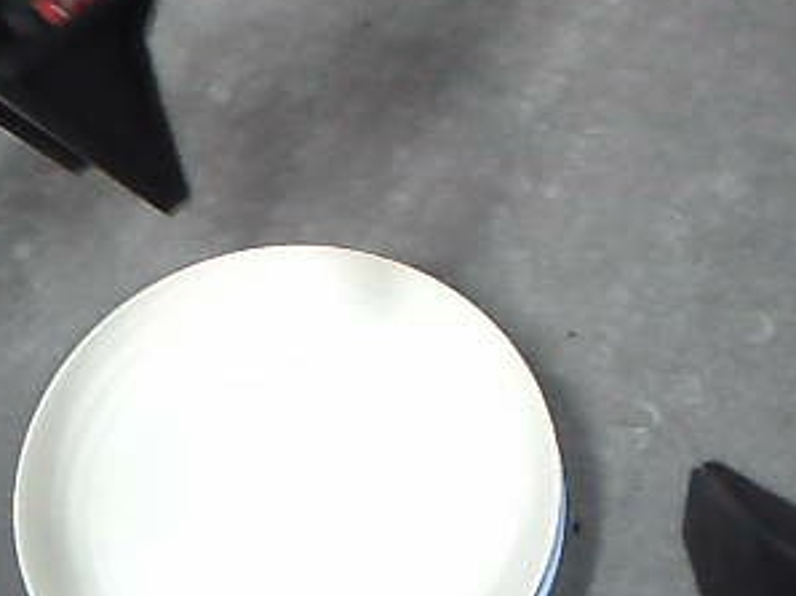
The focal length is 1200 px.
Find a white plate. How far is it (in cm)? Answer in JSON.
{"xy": [289, 498], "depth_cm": 46.8}
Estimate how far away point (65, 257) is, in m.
0.58
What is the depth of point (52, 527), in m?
0.47
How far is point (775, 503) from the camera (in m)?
0.11
